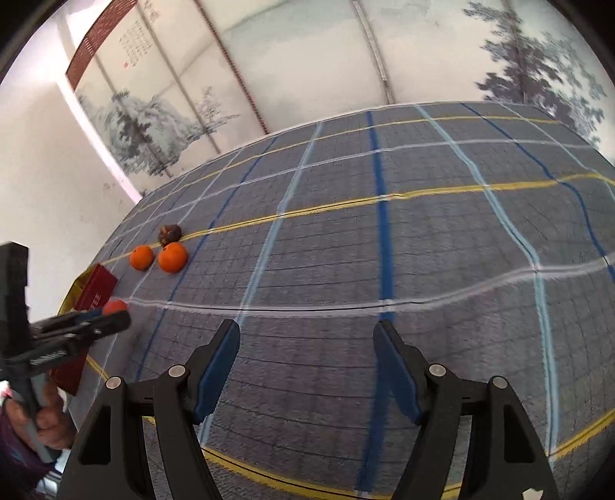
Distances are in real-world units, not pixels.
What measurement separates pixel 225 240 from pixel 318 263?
12.4 cm

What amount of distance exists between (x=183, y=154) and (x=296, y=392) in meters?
1.533

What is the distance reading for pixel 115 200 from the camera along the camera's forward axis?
1435 millimetres

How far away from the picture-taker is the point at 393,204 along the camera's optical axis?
0.189 m

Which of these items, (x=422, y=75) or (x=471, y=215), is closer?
(x=471, y=215)

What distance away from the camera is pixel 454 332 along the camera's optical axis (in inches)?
4.13

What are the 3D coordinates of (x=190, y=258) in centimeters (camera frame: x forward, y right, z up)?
(25.5, -13.6, 0.3)

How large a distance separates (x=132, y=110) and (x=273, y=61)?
1087 mm

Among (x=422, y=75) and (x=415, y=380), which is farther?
(x=422, y=75)

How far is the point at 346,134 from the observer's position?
1.119ft

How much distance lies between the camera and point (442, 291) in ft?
0.405

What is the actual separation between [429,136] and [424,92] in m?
0.527

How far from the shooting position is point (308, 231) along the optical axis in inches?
8.12

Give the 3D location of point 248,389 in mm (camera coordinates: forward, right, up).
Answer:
(127, -35, -79)

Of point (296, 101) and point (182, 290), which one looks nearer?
point (182, 290)

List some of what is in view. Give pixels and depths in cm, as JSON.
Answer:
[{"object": "oranges", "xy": [172, 258], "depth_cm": 23.5}, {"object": "red fruit", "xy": [114, 306], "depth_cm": 16.3}]

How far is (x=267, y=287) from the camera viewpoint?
0.179 meters

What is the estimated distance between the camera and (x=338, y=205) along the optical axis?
21.6cm
